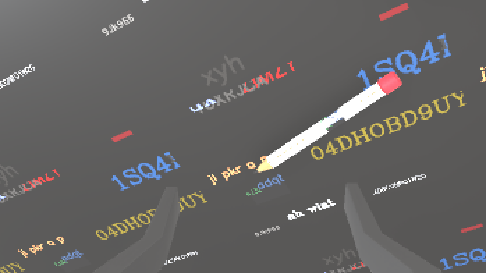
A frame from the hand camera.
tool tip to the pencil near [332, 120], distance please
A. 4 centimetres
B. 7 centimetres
B. 7 centimetres
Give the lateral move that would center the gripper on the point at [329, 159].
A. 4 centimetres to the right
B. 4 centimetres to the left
A. 4 centimetres to the right
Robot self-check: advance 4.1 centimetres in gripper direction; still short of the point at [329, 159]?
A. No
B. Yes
B. Yes
